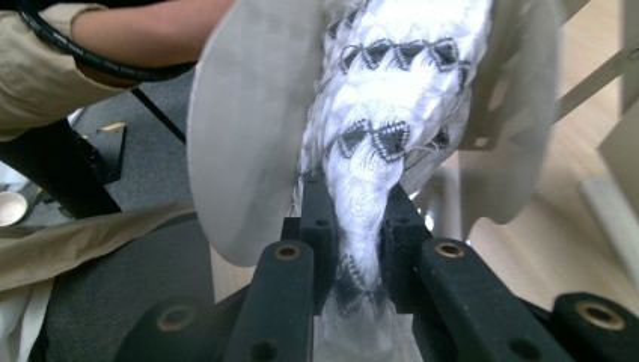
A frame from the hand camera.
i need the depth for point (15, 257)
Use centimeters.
28.0 centimeters.
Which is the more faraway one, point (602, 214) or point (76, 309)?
Point (76, 309).
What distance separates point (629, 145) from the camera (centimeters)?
18.4 centimeters.
